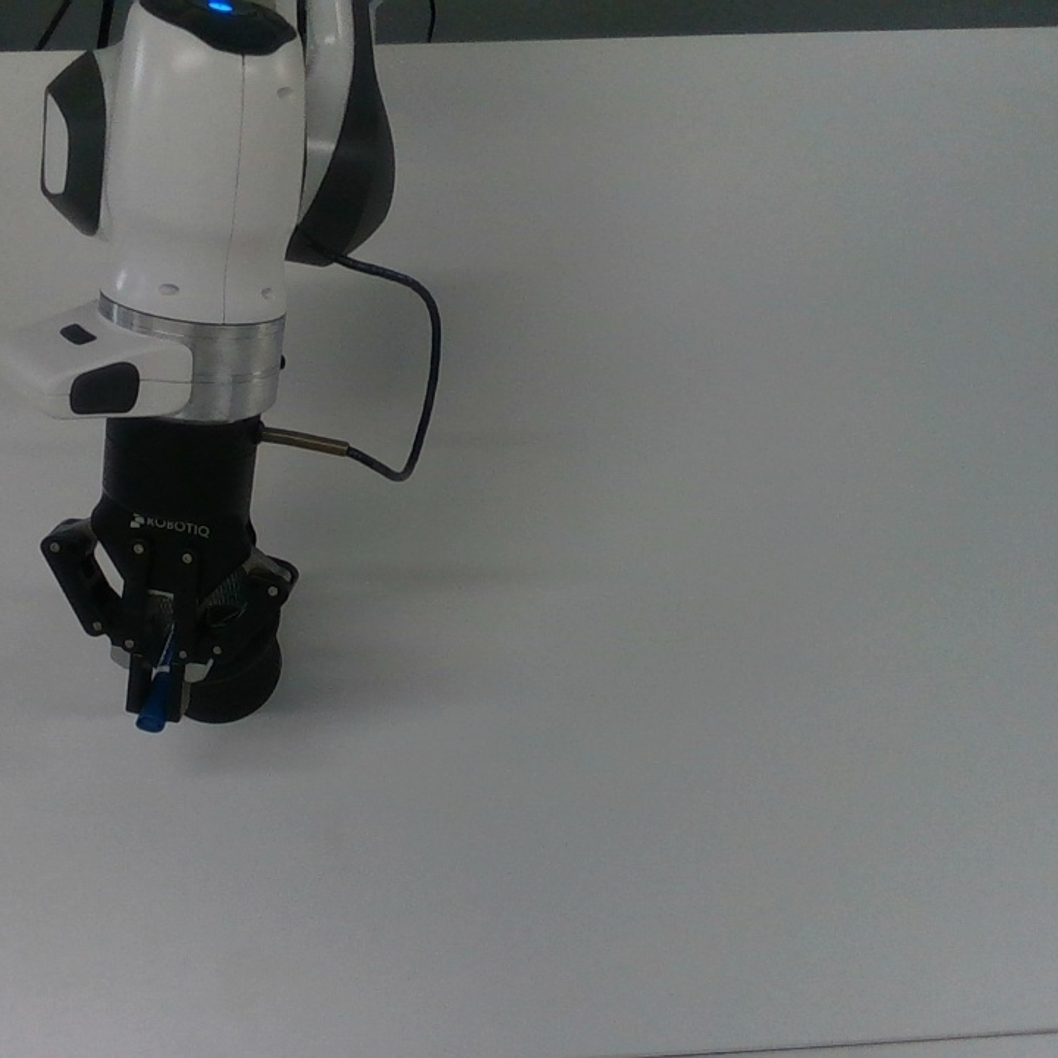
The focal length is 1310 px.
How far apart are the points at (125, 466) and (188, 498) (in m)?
0.034
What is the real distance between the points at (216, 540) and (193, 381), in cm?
9.5
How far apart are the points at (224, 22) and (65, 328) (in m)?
0.151
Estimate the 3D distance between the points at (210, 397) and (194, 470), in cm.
4.0
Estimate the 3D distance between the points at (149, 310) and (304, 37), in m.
0.198
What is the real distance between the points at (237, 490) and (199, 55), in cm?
20.2
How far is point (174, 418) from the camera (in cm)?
61.3
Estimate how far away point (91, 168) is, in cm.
60.5
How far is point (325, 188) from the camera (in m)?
0.668
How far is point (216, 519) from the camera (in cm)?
63.6
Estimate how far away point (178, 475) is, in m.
0.618
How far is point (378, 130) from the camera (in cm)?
67.3
